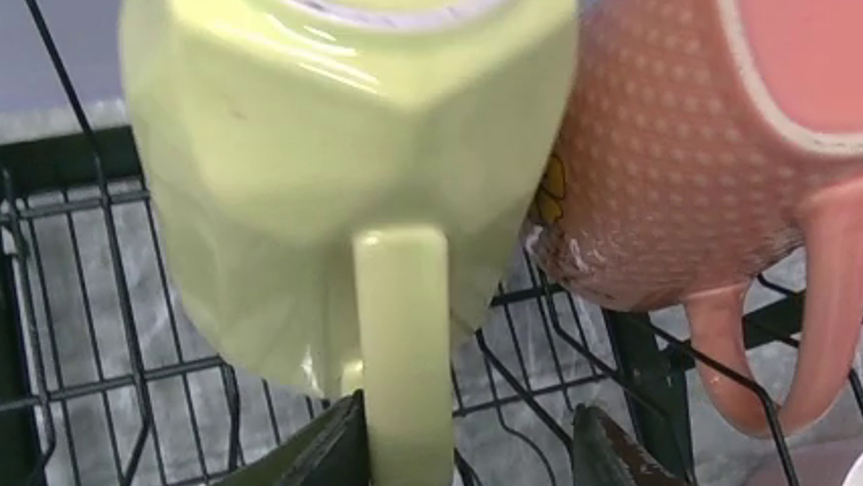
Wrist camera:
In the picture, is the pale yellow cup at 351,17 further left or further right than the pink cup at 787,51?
Left
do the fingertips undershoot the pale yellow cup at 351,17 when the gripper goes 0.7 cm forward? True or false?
True
